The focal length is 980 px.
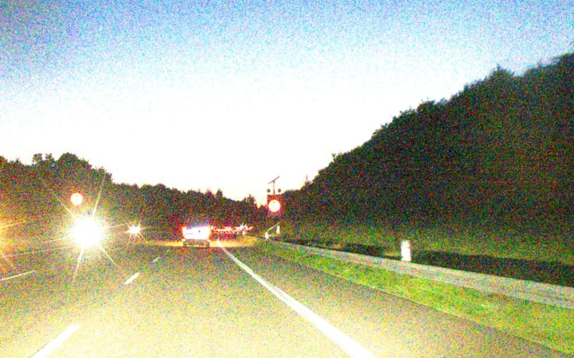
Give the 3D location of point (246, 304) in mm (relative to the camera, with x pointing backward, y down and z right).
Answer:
(-19485, 2386, -796)

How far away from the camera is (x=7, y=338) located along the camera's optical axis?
1288cm

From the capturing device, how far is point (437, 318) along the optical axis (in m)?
17.4

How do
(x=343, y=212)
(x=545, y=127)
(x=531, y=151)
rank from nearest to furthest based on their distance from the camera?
(x=531, y=151) < (x=545, y=127) < (x=343, y=212)

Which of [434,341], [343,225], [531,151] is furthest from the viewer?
[343,225]

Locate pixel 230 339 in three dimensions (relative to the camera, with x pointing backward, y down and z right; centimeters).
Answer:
(-1339, 210, -77)

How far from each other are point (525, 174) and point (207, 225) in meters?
36.7

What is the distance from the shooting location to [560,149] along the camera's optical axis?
39.6m

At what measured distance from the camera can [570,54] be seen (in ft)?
242

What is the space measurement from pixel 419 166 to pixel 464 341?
57.9 meters

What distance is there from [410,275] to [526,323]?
10667 mm

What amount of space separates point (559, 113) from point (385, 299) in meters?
31.0

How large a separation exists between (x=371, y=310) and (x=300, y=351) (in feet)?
21.7

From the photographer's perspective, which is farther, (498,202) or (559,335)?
(498,202)

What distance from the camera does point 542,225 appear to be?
1202 inches

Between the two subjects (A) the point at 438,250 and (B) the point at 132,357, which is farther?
(A) the point at 438,250

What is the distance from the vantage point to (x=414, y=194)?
186 ft

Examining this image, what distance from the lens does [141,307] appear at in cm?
1845

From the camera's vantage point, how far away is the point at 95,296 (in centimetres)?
2092

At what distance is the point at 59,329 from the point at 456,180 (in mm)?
40392

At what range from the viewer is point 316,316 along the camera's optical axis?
17.2 m

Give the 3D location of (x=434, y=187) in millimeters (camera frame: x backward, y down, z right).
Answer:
(-54251, 461, 8024)

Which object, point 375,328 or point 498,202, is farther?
point 498,202
